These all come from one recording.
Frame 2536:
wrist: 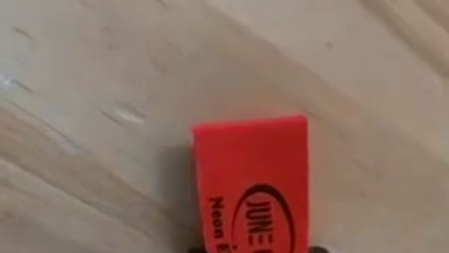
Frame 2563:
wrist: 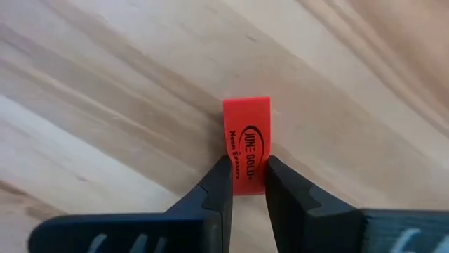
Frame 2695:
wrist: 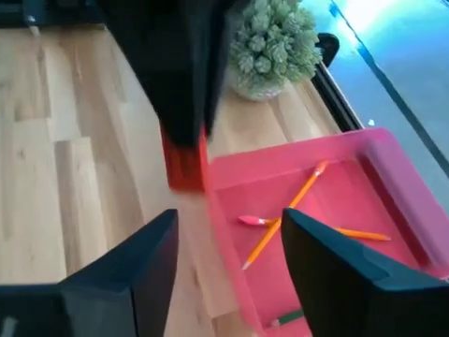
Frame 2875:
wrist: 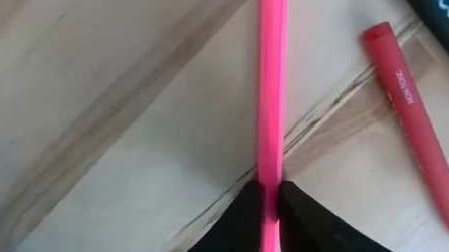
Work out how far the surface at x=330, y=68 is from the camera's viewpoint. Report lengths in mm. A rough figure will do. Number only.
98
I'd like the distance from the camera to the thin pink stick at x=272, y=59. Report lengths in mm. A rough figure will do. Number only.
95
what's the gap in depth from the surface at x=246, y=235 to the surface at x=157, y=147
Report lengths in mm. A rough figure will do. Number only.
35
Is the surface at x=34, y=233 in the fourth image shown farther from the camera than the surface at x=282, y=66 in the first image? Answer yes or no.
yes
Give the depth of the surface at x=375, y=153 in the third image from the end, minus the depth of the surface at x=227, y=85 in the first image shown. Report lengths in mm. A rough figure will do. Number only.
24
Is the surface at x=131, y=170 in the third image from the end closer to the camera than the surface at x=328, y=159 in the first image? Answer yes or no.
no
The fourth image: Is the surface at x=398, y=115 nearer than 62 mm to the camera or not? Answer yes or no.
no
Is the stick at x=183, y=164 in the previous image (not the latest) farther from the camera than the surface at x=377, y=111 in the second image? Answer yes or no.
yes
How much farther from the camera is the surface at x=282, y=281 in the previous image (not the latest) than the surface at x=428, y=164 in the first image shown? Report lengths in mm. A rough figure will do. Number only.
250
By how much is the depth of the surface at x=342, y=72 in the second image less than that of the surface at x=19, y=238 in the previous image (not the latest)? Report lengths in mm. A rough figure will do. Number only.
203
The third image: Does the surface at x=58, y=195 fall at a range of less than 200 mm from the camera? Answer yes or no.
no
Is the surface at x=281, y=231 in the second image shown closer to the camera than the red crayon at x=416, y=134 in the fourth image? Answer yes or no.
yes
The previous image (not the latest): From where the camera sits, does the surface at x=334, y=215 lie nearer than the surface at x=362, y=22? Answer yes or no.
yes
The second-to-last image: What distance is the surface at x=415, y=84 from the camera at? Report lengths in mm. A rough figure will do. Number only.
2049
